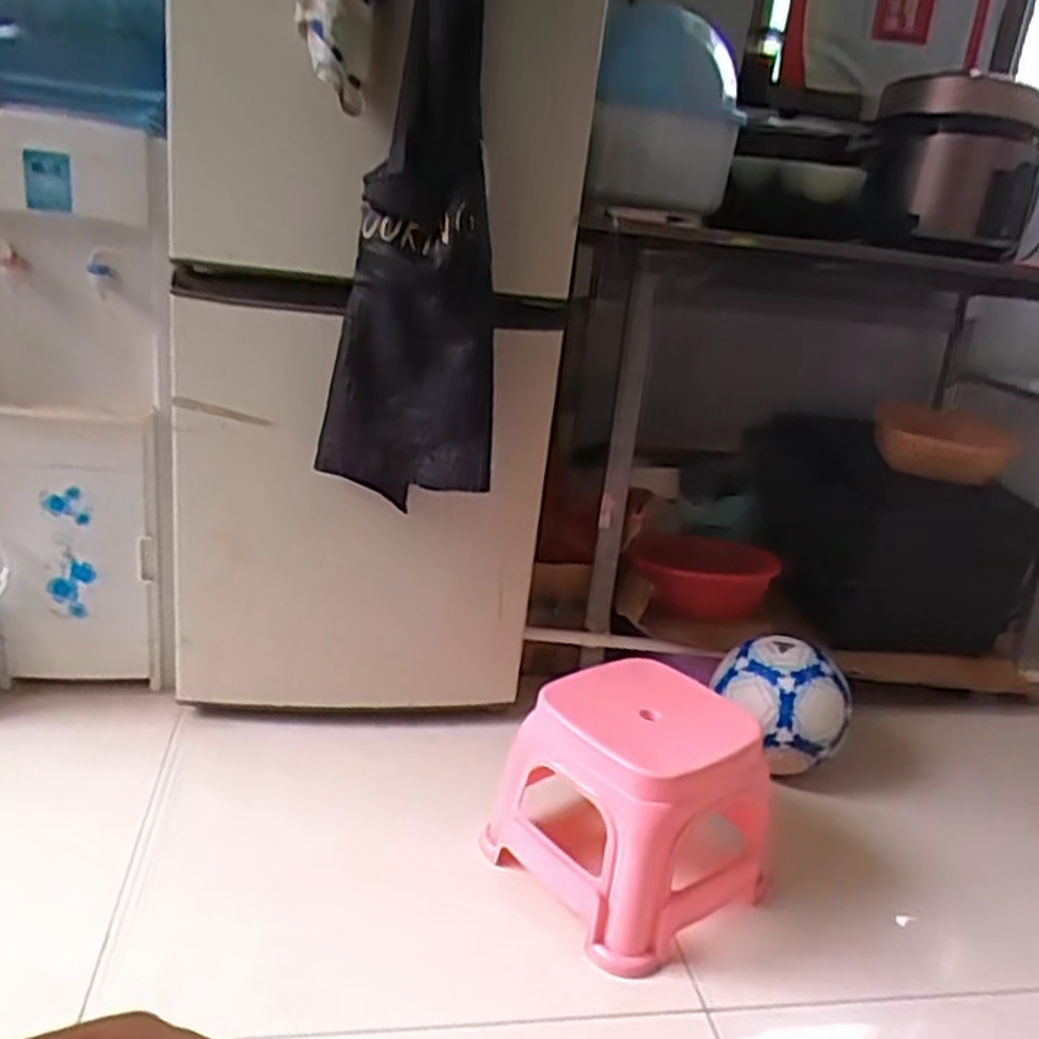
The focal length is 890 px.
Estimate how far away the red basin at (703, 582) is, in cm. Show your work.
Edge pixels: (627, 551), (779, 575)
Actual span ≈ 26.2 cm
Span in the image = √((779 - 627)² + (575 - 551)²) = 154 px
Distance = focal length · actual span / span in the image = 890 · 26.2 / 154 = 151.4 cm
